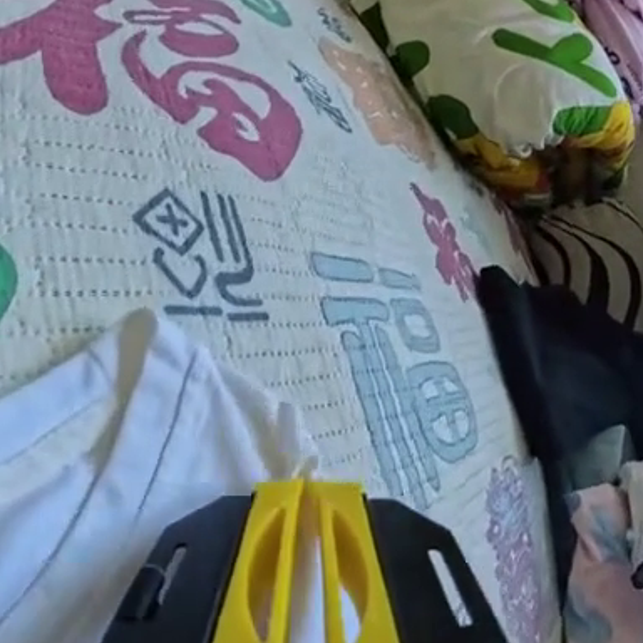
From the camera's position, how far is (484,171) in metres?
0.87

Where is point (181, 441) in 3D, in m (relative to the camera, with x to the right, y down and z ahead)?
(-0.061, 0.050, 0.196)

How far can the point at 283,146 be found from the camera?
0.38m

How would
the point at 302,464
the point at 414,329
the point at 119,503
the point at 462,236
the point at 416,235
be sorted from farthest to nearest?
the point at 462,236 > the point at 416,235 > the point at 414,329 > the point at 302,464 > the point at 119,503

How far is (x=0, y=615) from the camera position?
112mm

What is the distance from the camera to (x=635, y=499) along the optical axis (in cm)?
50.1

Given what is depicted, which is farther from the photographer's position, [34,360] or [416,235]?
[416,235]

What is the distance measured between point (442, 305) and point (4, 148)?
0.40m

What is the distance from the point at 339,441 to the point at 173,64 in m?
0.30

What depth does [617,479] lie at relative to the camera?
0.54m

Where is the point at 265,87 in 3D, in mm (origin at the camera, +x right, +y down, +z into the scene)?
(-48, -212, 410)

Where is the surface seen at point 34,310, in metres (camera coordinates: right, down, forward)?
(-0.117, -0.011, 0.176)

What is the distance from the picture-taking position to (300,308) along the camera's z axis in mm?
301

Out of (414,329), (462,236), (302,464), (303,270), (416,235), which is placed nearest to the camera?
(302,464)

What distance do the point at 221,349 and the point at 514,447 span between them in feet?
1.28

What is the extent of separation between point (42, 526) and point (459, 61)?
2.812 feet

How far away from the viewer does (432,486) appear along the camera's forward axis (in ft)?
1.08

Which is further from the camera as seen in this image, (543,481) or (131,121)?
(543,481)

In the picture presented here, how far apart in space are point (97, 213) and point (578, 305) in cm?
74.5

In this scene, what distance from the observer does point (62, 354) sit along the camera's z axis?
177mm

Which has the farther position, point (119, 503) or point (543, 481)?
point (543, 481)

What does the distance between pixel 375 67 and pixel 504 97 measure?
20.6cm

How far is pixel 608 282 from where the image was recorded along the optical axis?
0.88 m
